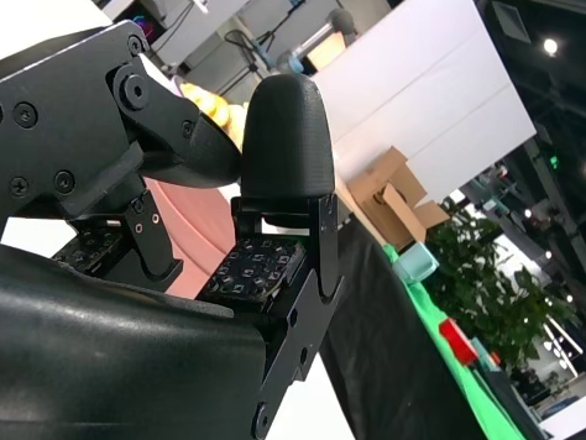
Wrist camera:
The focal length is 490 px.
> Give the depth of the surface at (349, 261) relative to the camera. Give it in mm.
It's about 1239 millimeters away.
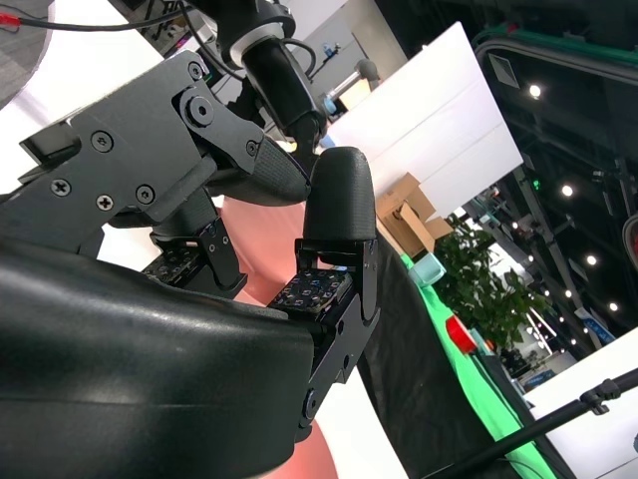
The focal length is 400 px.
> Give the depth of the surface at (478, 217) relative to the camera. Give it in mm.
It's about 4765 millimeters away.
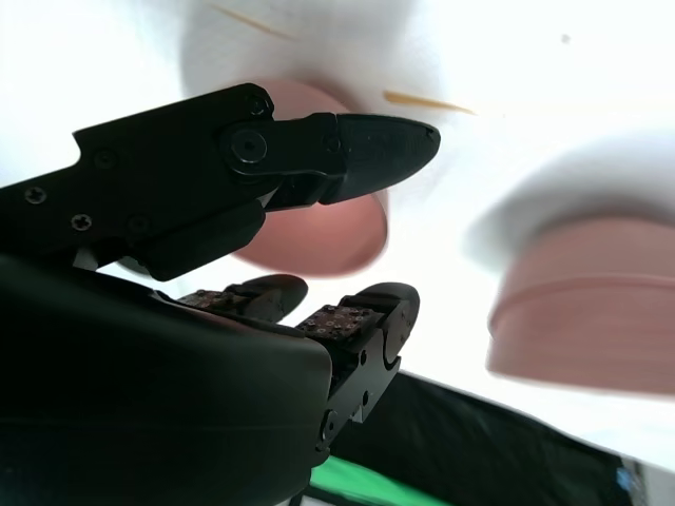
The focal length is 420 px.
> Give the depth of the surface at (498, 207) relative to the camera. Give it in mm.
It's about 239 millimeters away.
